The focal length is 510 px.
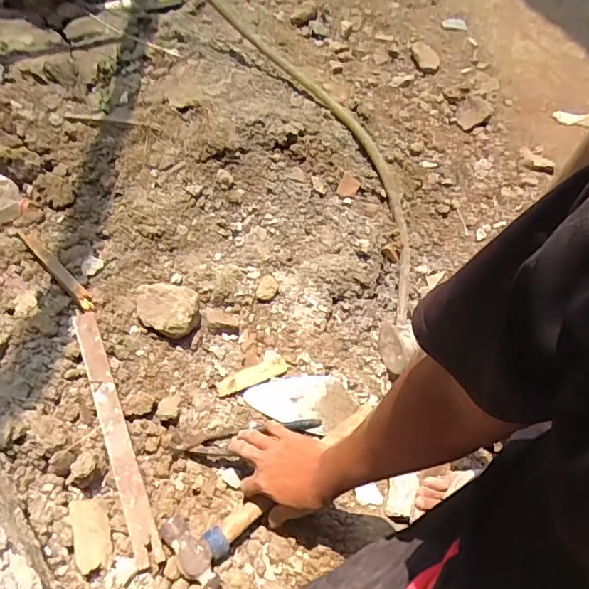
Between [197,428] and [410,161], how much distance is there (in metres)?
0.698

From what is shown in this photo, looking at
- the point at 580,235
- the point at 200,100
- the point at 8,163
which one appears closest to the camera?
the point at 580,235

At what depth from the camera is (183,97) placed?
1.013 m

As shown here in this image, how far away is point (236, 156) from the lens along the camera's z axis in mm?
968

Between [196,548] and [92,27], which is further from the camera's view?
[92,27]

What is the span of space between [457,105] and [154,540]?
3.606ft

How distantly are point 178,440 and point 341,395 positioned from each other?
25.0 cm

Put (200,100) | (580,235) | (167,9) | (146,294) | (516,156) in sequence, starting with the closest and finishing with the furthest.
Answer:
(580,235) < (146,294) < (200,100) < (516,156) < (167,9)

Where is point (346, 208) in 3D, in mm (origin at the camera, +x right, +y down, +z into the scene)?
(101, -169, 999)

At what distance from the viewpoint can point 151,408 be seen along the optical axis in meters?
0.742

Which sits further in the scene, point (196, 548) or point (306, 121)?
point (306, 121)

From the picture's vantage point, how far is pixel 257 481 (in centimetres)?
62.5

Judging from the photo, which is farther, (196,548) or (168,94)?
(168,94)

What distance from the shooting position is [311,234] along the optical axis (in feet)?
3.178

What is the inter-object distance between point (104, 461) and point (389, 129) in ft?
2.796

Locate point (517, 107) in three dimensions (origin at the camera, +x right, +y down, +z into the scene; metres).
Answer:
(0.524, -0.439, 1.204)

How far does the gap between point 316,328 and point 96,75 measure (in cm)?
72.2

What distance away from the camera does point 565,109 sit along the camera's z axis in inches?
46.28

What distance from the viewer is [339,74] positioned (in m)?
1.241

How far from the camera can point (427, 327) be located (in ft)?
1.089

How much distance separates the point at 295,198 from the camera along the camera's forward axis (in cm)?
98.4

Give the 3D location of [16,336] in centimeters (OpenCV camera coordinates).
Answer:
(-40.6, 6.2, 74.7)

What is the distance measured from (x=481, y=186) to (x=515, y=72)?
15.16 inches
